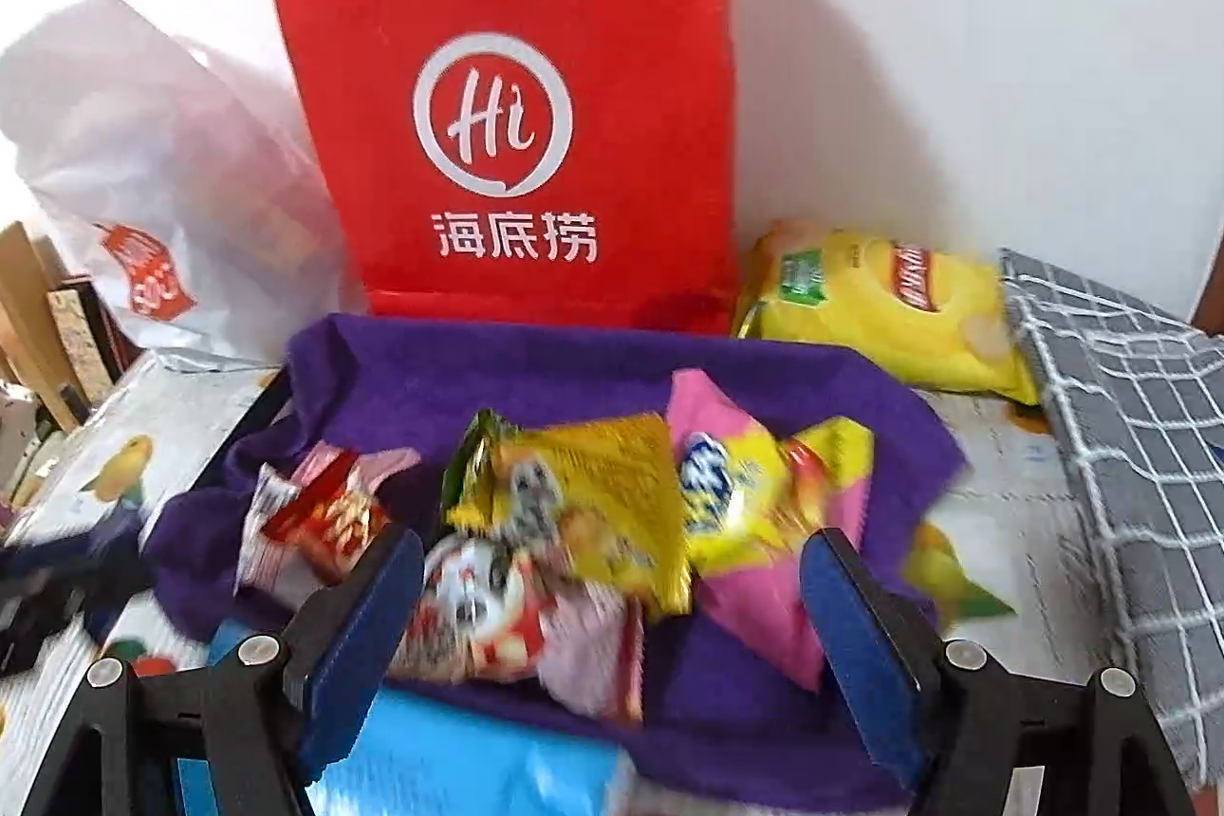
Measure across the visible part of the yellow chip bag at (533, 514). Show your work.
Real span ≈ 8.5 cm
Edge pixels: (446, 516), (681, 513)
Span in pixels = sqrt((681 - 446)^2 + (516 - 513)^2) = 235 px
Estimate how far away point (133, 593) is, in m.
0.143
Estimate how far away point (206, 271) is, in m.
0.302
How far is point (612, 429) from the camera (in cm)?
19.9
